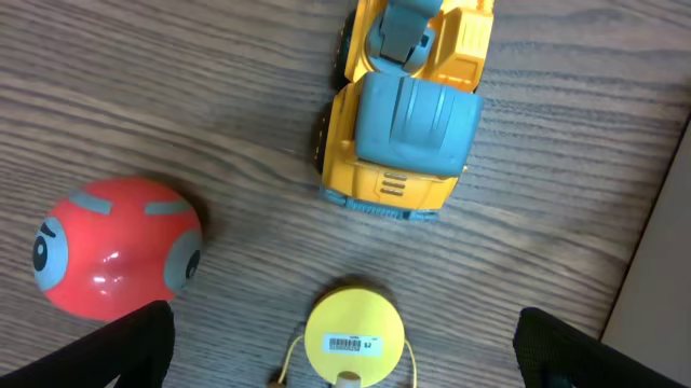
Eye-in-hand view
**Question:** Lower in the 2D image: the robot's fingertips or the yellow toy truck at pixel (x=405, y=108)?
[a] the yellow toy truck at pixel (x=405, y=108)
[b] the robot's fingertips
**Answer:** b

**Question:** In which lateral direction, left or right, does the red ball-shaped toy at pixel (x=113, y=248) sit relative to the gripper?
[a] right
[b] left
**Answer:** b

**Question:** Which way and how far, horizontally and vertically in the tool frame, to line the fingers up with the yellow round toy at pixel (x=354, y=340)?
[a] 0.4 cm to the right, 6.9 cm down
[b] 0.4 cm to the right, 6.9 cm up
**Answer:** a

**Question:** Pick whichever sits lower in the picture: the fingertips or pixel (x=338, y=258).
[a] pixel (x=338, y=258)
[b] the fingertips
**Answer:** b

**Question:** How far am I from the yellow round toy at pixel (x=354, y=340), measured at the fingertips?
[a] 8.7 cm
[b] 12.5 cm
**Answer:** a

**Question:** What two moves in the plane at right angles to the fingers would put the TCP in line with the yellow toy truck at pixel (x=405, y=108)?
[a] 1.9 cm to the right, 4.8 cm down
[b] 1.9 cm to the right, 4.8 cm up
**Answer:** b

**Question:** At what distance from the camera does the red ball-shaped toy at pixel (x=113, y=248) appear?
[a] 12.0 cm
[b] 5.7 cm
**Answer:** a

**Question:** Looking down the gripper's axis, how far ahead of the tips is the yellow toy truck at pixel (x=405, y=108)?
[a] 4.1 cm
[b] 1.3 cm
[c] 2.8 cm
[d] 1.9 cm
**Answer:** a

